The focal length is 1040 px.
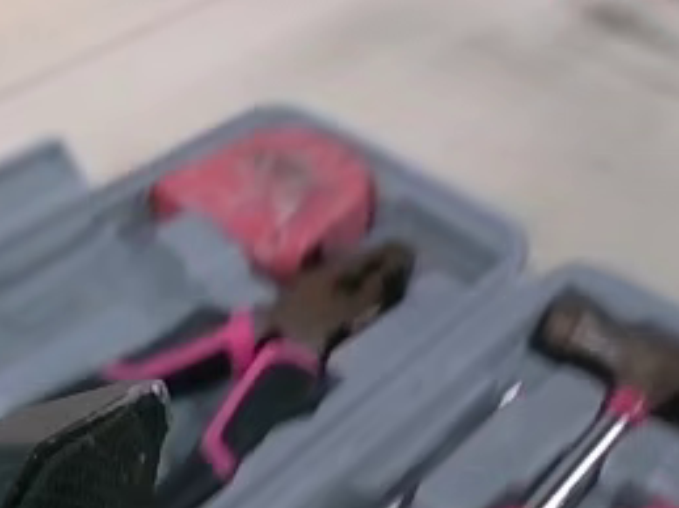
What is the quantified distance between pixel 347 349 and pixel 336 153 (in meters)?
0.085

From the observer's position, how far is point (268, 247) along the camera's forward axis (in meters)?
0.312

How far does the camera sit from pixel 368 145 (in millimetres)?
351

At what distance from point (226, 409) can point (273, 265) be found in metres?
0.060

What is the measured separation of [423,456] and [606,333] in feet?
0.231

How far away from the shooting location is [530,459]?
0.256 m

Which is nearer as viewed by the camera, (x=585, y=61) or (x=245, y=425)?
(x=245, y=425)

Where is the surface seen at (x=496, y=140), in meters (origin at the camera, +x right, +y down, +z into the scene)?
(0.059, -0.042, 0.385)

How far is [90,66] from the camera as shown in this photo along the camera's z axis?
1.370 ft

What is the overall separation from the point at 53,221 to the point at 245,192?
5.8cm

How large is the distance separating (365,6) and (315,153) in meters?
0.143

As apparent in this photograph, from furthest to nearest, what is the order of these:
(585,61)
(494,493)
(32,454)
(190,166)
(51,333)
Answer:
(585,61) > (190,166) > (51,333) > (494,493) > (32,454)

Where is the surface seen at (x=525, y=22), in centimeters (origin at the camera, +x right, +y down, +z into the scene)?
(8.2, -10.2, 45.8)

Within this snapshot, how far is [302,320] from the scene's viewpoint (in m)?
0.292

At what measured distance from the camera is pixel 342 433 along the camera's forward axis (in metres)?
0.258

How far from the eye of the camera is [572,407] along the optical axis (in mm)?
269

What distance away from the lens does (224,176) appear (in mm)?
338

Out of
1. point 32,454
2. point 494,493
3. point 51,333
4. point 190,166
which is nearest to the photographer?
point 32,454

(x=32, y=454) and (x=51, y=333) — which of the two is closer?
(x=32, y=454)

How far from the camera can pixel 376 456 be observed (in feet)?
0.831

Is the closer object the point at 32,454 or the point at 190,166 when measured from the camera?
the point at 32,454

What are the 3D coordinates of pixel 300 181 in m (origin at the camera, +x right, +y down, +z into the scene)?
(-0.012, -0.023, 0.334)

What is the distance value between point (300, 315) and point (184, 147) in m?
0.084
